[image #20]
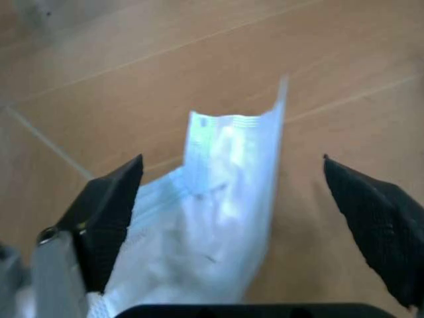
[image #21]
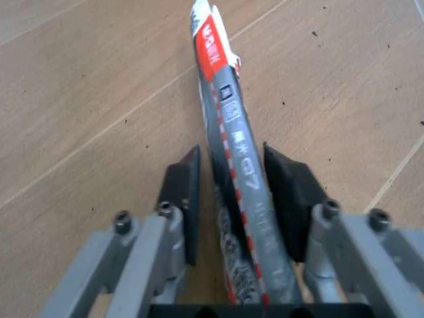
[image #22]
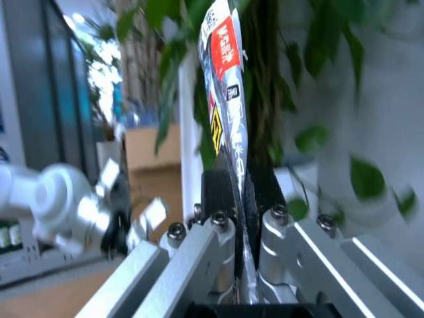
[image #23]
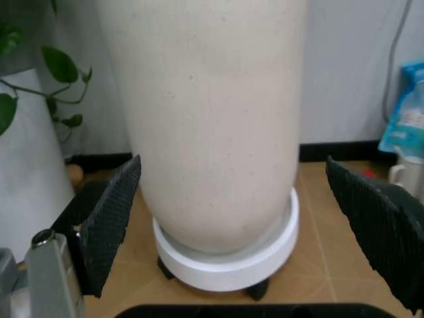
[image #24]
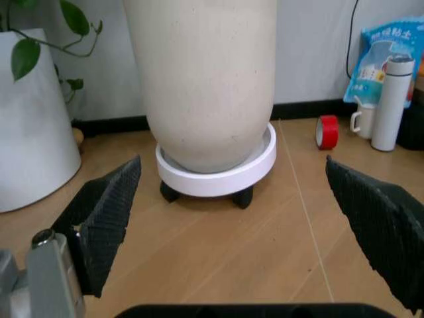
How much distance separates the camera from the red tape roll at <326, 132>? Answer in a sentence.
Relative to the camera, the red tape roll at <326, 132> sits at a depth of 74.7 cm.
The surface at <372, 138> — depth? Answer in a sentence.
The surface at <372, 138> appears at a camera distance of 76.8 cm.
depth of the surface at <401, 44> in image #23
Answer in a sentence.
The z-distance from the camera to the surface at <401, 44> in image #23 is 69.8 cm.
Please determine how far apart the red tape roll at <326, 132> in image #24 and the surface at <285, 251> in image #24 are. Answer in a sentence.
The direct distance between the red tape roll at <326, 132> in image #24 and the surface at <285, 251> in image #24 works out to 41.2 cm.
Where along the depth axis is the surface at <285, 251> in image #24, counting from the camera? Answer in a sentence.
The range from the camera to the surface at <285, 251> in image #24 is 50.0 cm.
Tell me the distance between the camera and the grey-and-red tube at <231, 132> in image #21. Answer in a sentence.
The range from the camera to the grey-and-red tube at <231, 132> in image #21 is 11.6 cm.
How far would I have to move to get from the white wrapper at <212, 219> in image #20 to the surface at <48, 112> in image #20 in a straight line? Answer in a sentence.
In the real scene, the white wrapper at <212, 219> in image #20 and the surface at <48, 112> in image #20 are separated by 23.5 cm, point to point.
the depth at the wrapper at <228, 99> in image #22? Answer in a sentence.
The camera is separated from the wrapper at <228, 99> in image #22 by 12.5 cm.
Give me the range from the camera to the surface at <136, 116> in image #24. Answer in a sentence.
The image puts the surface at <136, 116> in image #24 at a depth of 112.7 cm.
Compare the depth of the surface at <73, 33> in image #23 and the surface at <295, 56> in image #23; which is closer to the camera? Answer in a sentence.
Comparing the surface at <73, 33> in image #23 with the surface at <295, 56> in image #23, the nearer to the camera is the surface at <295, 56> in image #23.
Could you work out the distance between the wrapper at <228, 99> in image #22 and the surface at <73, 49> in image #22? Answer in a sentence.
The actual distance between the wrapper at <228, 99> in image #22 and the surface at <73, 49> in image #22 is close to 298.9 cm.
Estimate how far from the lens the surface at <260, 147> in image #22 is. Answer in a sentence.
Looking through the camera, the surface at <260, 147> in image #22 is about 63.5 cm away.
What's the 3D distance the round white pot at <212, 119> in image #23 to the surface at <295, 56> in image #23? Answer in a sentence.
Measured in 3D, the distance from the round white pot at <212, 119> in image #23 to the surface at <295, 56> in image #23 is 15.8 cm.
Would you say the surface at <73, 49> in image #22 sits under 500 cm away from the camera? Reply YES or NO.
YES
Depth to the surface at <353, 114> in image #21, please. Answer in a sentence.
The surface at <353, 114> in image #21 lies at roughly 16.0 cm from the camera.
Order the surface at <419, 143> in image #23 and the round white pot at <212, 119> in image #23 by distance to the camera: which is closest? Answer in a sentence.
Comparing how far the surface at <419, 143> in image #23 and the round white pot at <212, 119> in image #23 are from the camera, the nearer is the round white pot at <212, 119> in image #23.
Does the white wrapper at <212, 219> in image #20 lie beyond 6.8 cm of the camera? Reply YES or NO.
YES
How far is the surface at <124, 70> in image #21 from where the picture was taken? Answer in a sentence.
The distance between the lens and the surface at <124, 70> in image #21 is 18.9 cm.
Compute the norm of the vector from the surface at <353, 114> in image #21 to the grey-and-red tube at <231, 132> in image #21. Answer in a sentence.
The segment joining the surface at <353, 114> in image #21 and the grey-and-red tube at <231, 132> in image #21 has a length of 10.7 cm.
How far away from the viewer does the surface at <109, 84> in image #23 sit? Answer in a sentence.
The surface at <109, 84> in image #23 sits 93.8 cm from the camera.
